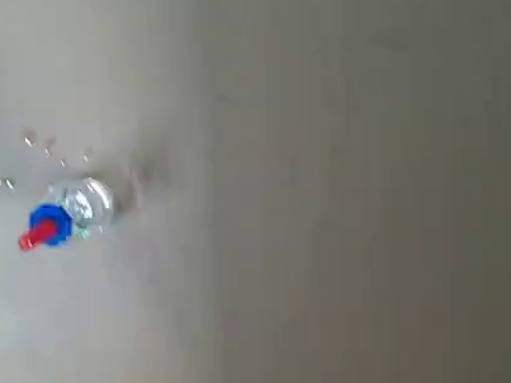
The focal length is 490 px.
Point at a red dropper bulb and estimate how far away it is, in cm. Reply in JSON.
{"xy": [45, 230], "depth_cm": 39.8}
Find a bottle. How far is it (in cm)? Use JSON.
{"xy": [79, 207], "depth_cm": 43.4}
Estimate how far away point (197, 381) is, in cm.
55.5
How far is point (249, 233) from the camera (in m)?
0.506
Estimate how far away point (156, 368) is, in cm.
55.5
